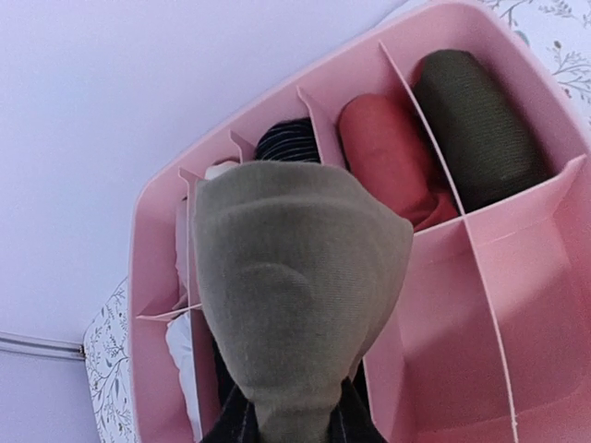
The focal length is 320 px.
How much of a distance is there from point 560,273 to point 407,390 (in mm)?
112

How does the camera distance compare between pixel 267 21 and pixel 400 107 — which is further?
pixel 267 21

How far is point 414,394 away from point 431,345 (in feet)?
0.11

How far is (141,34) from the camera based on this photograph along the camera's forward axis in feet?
0.67

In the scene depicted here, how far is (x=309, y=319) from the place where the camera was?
65mm

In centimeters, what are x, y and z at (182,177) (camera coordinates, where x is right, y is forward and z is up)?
(-8.9, 24.3, 3.2)

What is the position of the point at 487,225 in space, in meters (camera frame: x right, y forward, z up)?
(0.093, 0.132, -0.004)

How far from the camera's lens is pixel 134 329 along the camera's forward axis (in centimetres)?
21.5

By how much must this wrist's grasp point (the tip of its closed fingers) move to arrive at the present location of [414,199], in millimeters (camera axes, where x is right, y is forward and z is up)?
(64, 65, 61)

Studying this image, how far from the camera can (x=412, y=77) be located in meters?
0.18

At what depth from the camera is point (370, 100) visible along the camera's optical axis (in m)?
0.18

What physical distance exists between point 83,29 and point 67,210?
19.9 centimetres

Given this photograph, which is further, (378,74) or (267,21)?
(267,21)

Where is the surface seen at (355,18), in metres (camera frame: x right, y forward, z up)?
(0.061, 0.264, 0.195)

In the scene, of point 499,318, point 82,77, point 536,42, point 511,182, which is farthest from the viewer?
point 82,77

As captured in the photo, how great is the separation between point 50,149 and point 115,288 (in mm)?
257

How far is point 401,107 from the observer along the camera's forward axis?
0.18 m

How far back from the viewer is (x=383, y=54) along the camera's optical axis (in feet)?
0.55

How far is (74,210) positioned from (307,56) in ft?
0.98

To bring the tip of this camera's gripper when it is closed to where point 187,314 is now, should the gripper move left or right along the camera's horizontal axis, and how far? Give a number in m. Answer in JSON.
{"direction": "left", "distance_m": 0.073}

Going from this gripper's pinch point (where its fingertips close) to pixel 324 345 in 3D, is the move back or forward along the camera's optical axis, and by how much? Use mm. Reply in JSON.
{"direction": "back", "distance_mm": 29}

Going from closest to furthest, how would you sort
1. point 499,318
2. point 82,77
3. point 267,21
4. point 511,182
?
point 511,182
point 499,318
point 82,77
point 267,21

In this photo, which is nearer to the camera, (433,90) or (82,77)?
(433,90)

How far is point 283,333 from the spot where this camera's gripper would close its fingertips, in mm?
40

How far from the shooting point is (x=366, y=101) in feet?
0.61

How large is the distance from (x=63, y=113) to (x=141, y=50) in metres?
0.09

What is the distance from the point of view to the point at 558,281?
129 millimetres
